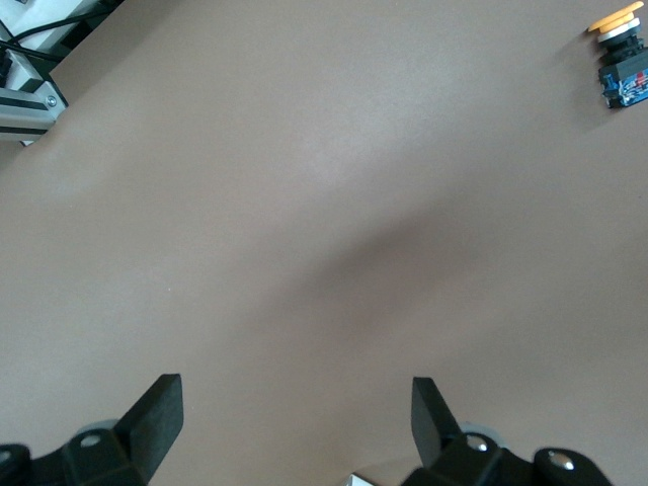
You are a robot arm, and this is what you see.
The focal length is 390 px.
Which vertical way does the arm shift, in its camera's picture, to aim straight at the orange-capped button at (623,56)? Reply in plain English.
Answer:
In the picture, up.
Is the orange-capped button at (623,56) on the gripper's right or left side? Reply in plain English.
Answer:
From what I can see, right.
The orange-capped button at (623,56) — how far ahead of the fingertips along the approach axis? Reply in plain English.
Answer:
Something like 20.0 cm.
